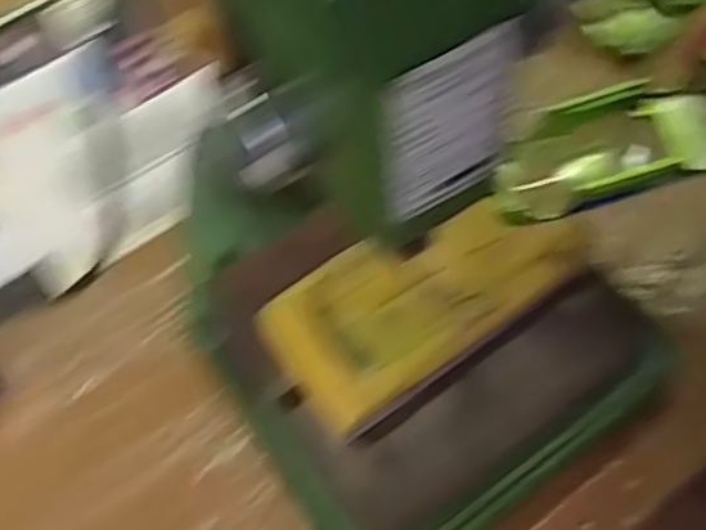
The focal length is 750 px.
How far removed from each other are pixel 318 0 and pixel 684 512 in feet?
1.662

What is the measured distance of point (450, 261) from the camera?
39.0cm

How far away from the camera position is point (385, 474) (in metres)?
0.373

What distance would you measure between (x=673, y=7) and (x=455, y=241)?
0.277 metres

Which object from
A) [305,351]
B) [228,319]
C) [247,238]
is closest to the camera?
[305,351]

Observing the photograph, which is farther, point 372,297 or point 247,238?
point 247,238

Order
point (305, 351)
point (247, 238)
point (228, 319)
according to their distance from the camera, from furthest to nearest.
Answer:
1. point (247, 238)
2. point (228, 319)
3. point (305, 351)

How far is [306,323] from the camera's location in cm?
38.0

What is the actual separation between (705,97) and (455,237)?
0.143m

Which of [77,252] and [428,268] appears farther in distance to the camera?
[77,252]

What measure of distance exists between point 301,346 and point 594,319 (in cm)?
15.5

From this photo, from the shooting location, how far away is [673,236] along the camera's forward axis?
1.571 ft

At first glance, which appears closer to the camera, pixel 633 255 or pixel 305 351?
pixel 305 351

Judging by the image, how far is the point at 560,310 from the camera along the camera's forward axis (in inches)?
15.31

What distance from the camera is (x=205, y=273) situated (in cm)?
46.4

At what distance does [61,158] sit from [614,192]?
376mm

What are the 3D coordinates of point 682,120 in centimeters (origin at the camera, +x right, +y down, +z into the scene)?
(16.5, -7.2, 36.8)

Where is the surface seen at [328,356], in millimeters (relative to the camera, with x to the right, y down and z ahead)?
(-12, 46, 373)

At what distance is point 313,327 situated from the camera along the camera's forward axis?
378 millimetres

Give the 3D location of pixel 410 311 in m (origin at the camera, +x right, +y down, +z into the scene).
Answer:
(0.030, 0.024, 0.384)

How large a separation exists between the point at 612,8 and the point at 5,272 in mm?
480

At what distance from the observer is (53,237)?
1.663ft

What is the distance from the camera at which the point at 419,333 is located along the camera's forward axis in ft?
1.243
